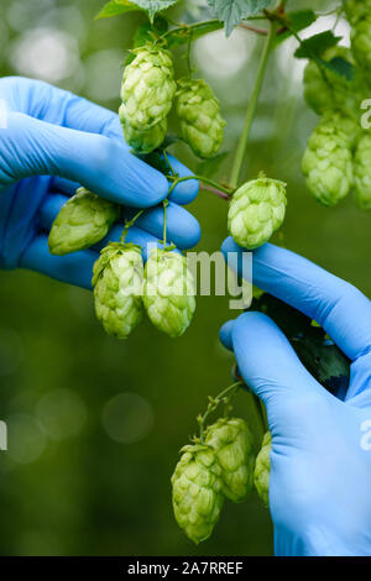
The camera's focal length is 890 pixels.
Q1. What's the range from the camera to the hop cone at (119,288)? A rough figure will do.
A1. The depth is 357 mm.

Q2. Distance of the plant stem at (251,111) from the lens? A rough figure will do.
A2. Maybe 405 mm.

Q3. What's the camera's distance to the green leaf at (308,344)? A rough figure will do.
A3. Depth: 412 mm.

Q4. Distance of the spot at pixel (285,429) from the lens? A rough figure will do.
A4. Its depth is about 376 mm.

